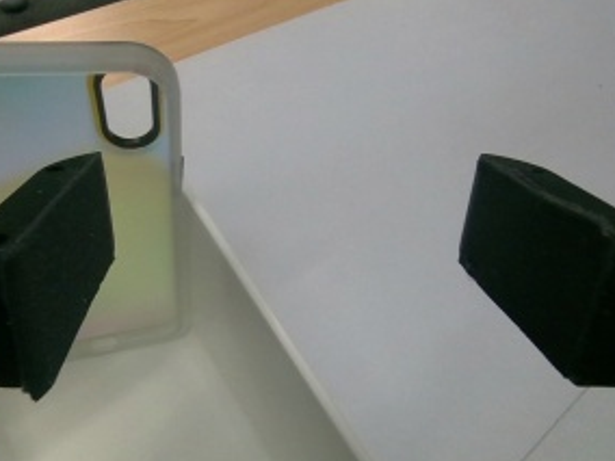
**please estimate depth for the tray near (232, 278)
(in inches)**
5.8 inches

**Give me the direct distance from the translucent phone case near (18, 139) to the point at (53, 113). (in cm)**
1.3 centimeters

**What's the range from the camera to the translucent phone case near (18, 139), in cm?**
11.5 centimeters

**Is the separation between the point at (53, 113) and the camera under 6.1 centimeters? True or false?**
false

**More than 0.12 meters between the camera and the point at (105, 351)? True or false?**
true

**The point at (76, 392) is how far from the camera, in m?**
0.196 meters

